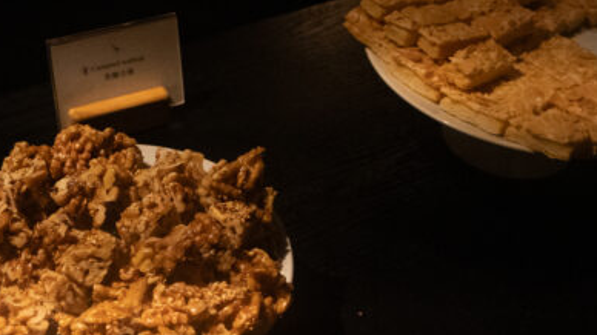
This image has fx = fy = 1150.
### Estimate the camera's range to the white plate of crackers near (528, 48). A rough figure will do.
0.85 m

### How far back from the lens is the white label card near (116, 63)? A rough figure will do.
0.87 m

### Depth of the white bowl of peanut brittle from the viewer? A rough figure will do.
0.70 m

